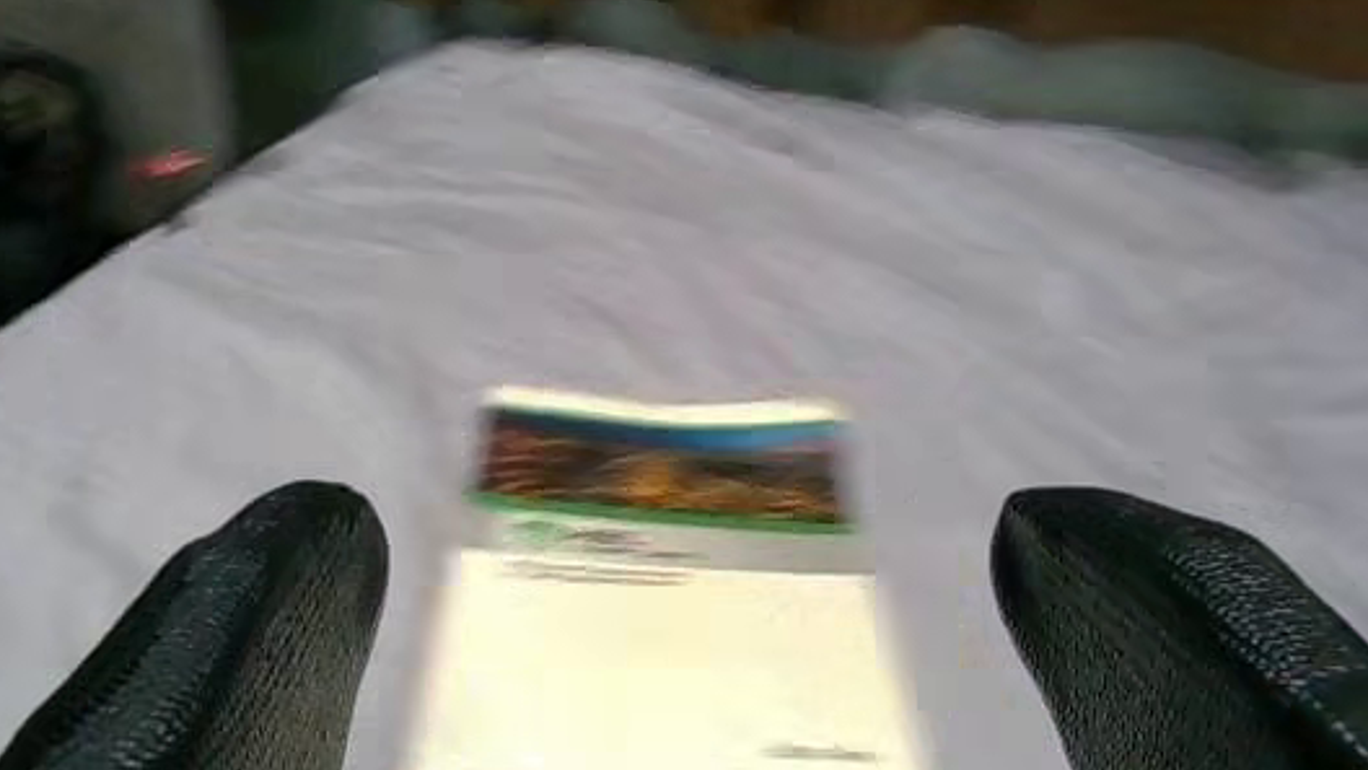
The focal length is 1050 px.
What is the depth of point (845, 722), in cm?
41.4
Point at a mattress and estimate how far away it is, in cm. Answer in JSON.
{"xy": [814, 216], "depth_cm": 83.0}
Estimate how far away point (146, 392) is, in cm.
57.9
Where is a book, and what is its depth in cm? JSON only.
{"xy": [664, 644], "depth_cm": 44.3}
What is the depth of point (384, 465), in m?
0.532
